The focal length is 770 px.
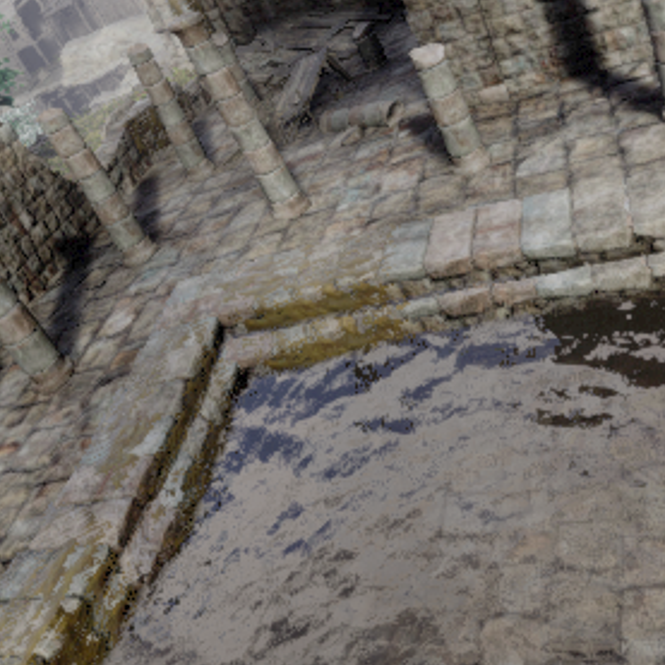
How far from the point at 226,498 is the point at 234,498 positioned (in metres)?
0.12

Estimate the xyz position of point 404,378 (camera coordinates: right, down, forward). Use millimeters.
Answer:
(916, 514, 9714)

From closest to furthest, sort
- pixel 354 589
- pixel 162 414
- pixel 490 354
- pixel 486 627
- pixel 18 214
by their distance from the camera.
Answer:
1. pixel 486 627
2. pixel 354 589
3. pixel 490 354
4. pixel 162 414
5. pixel 18 214

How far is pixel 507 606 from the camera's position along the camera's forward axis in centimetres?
684

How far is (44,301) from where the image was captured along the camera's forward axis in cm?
1592

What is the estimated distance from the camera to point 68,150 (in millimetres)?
14091

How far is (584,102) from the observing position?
12980 mm

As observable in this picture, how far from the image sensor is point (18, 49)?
7804 centimetres

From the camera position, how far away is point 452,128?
39.7 ft

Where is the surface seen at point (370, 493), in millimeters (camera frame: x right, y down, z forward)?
(431, 1677, 8555)

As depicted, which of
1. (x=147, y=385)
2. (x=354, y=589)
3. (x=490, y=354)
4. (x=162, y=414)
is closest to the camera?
(x=354, y=589)

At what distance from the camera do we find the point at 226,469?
9915 millimetres

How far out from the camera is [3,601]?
29.6 feet

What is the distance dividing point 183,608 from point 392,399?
3.23 meters

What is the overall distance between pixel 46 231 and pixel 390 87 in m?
8.41

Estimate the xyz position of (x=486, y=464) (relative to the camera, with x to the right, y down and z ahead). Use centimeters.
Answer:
(160, 132, 812)

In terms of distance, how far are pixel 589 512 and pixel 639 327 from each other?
252 cm

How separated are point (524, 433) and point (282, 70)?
1674 centimetres

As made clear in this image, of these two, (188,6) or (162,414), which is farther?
(188,6)

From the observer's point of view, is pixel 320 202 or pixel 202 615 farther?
pixel 320 202

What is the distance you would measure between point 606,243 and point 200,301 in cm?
630

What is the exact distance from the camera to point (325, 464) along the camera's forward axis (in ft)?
30.2

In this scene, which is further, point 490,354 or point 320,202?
point 320,202
